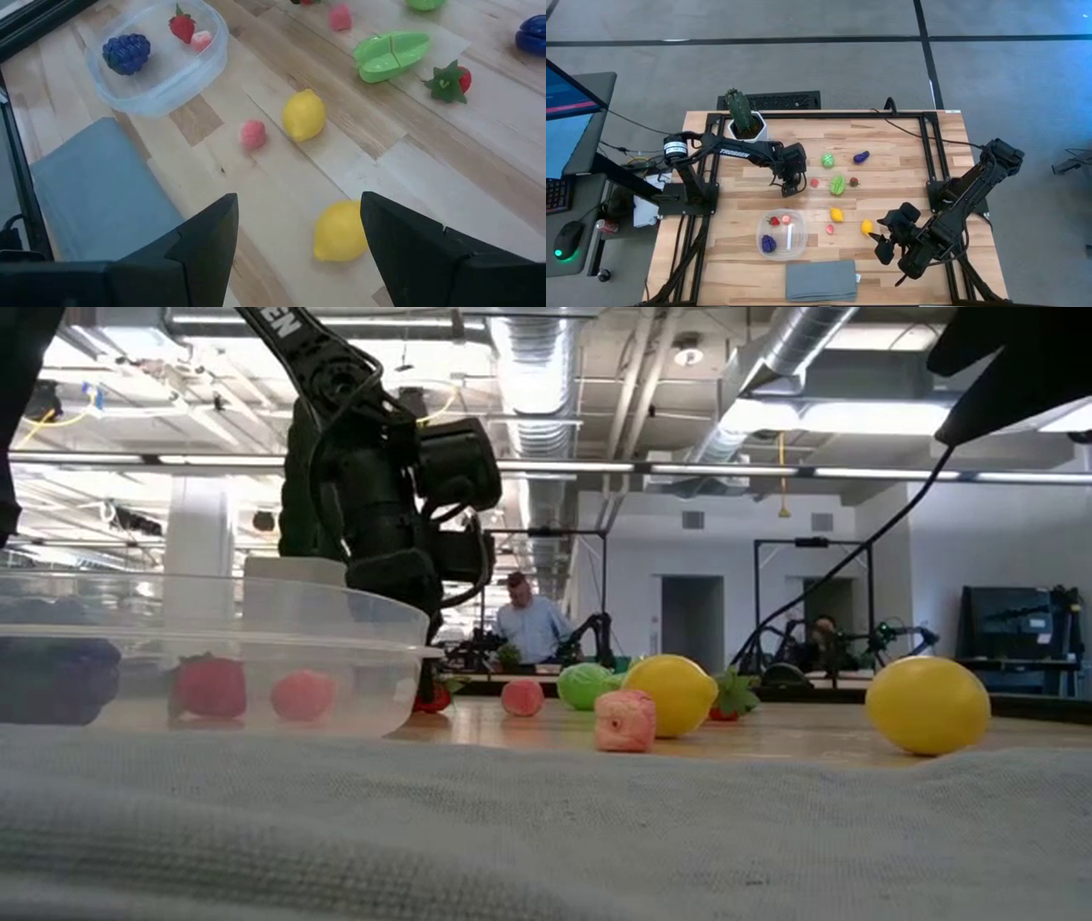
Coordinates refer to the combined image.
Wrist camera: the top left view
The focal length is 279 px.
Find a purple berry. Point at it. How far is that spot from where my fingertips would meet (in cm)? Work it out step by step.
Where the fingertips would meet: pixel (301, 202), depth ≈ 10.9 cm
Purple berry: pixel (126, 51), depth ≈ 35.2 cm
Ahead = object depth - fingertip depth = 35.2 - 10.9 = 24.3 cm
Right of the fingertips ≈ -19.9 cm
Down from the fingertips ≈ -15.0 cm
Straight-line distance = √(ahead² + right² + down²) = √(24.3² + (-19.9)² + (-15.0)²) = 34.8 cm
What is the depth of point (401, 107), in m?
0.283
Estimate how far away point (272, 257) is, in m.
0.246
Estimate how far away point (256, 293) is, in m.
0.236
